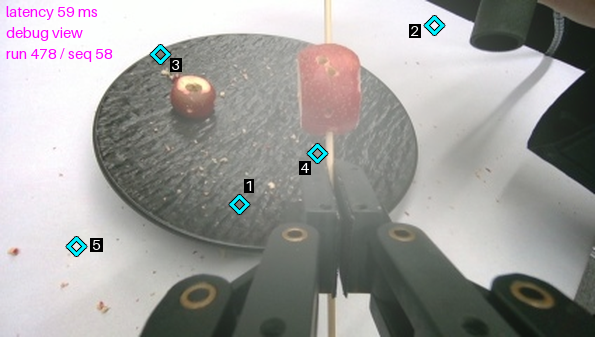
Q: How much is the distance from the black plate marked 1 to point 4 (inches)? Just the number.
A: 2.7
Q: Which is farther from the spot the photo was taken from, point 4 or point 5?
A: point 4
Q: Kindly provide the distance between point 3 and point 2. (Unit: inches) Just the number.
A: 13.9
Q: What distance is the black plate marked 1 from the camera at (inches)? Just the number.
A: 6.5
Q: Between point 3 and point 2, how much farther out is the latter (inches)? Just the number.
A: 6.8
